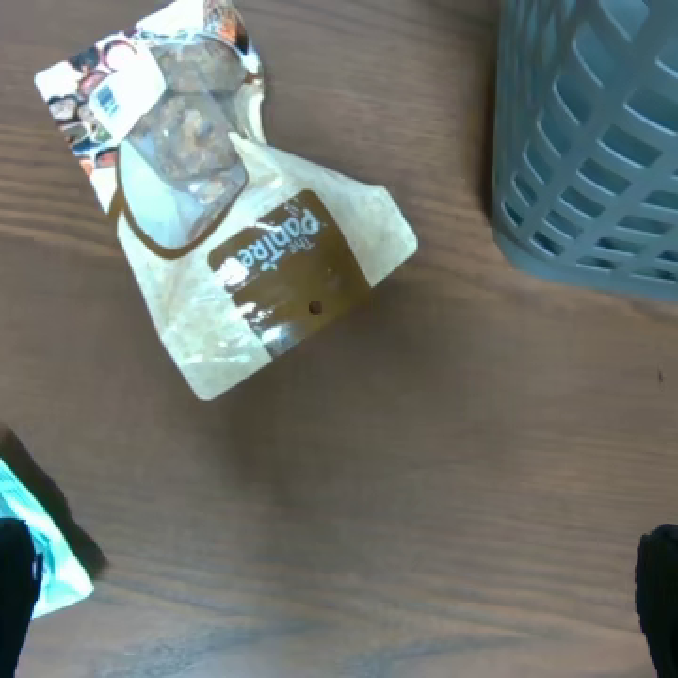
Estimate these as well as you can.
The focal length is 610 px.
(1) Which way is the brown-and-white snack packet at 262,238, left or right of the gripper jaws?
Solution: Left, judging by the image.
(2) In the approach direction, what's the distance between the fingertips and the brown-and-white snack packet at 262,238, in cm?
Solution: The brown-and-white snack packet at 262,238 is 24.3 centimetres ahead.
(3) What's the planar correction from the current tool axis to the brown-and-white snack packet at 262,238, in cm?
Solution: It's 4.0 centimetres left and 2.2 centimetres down.
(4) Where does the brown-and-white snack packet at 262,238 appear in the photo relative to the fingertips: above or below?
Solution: In the photo, the brown-and-white snack packet at 262,238 is above the fingertips.
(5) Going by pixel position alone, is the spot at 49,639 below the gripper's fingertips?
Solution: Yes.
